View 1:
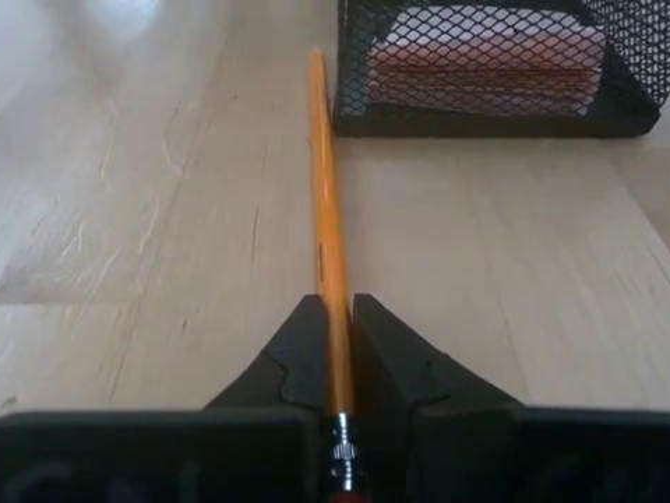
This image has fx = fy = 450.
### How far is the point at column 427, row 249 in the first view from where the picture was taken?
Approx. 4.4 in.

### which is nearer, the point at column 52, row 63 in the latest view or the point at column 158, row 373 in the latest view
The point at column 158, row 373 in the latest view.

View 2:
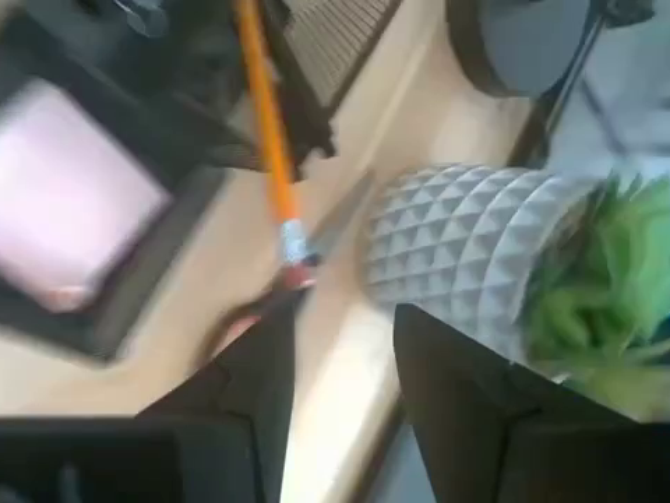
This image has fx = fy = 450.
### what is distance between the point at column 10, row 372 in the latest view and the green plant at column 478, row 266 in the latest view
Approx. 10.0 in.

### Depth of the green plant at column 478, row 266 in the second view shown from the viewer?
Approx. 10.4 in.

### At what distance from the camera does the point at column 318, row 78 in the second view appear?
Approx. 11.1 in.

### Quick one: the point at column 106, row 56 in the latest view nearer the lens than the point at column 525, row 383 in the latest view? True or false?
False.

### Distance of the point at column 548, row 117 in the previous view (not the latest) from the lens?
Approx. 5.4 in.

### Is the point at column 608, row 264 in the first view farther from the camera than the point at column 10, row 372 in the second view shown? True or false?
False.

